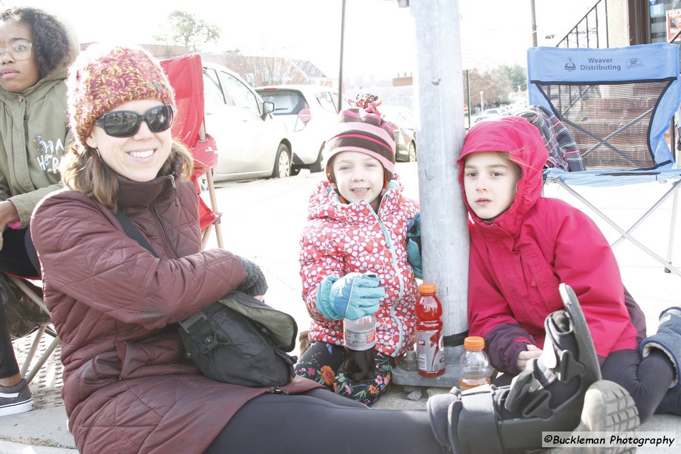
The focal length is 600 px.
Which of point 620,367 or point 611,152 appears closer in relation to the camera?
point 620,367

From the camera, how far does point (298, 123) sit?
12219 mm

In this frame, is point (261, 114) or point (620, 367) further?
point (261, 114)

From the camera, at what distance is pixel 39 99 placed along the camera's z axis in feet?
9.34

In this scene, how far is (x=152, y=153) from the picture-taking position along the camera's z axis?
80.6 inches

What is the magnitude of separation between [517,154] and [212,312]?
1.26 metres

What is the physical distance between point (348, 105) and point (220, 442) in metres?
1.84

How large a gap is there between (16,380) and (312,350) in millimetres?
1359

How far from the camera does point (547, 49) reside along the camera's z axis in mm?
4051

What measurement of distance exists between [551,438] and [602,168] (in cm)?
299

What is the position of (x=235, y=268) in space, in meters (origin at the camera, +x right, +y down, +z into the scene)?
(-0.34, 0.14, 1.98)

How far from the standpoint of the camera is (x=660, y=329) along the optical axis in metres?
2.23

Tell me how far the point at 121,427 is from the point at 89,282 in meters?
0.43

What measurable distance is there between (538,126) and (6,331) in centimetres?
276

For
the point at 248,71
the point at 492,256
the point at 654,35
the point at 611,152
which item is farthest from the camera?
the point at 248,71

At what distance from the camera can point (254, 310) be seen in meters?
1.96

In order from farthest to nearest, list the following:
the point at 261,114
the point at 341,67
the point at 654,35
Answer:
the point at 341,67 → the point at 261,114 → the point at 654,35

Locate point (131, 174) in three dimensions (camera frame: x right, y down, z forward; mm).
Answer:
(-690, -173, 1997)

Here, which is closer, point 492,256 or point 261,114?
point 492,256

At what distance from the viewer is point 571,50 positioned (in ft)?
13.4

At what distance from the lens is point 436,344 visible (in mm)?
2467

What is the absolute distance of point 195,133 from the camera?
363 centimetres

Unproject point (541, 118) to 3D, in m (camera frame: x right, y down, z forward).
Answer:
(1.07, -0.58, 3.22)
